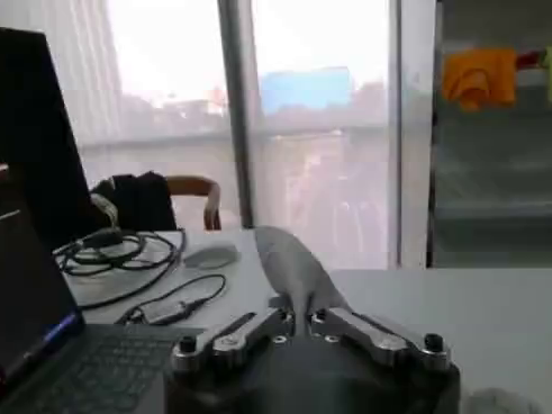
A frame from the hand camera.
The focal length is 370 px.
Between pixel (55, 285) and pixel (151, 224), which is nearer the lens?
Pixel (55, 285)

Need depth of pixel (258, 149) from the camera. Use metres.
1.78 m

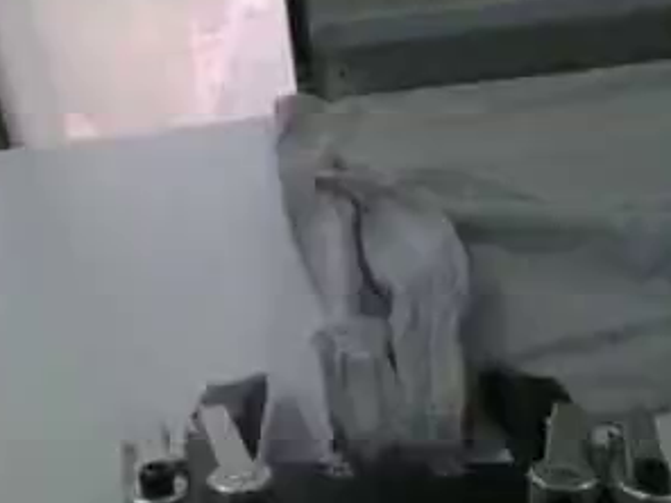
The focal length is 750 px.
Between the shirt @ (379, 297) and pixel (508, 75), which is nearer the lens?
The shirt @ (379, 297)

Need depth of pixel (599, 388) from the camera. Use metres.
0.23 m

